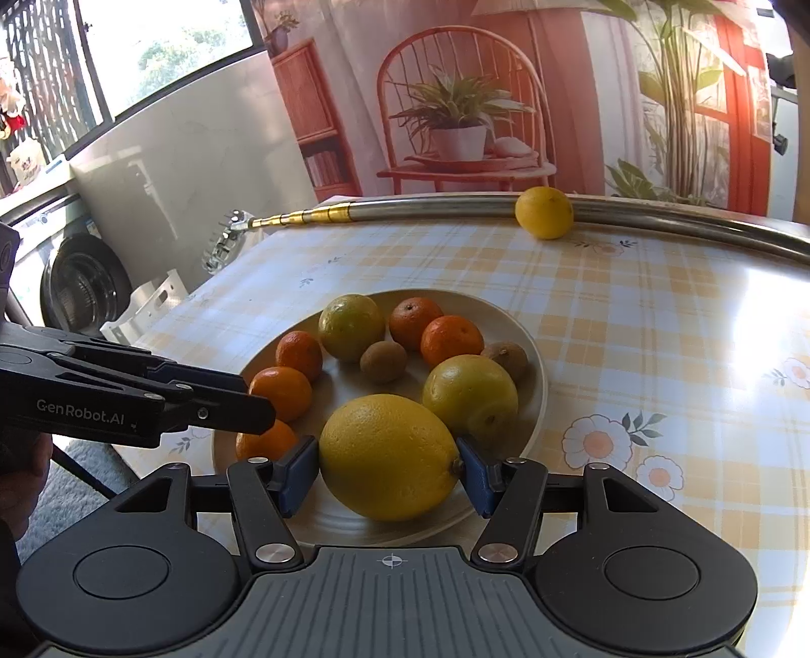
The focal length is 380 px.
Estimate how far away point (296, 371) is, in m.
0.233
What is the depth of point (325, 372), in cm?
26.9
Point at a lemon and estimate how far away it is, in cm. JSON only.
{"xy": [386, 453], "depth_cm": 11.8}
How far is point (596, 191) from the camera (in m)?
0.673
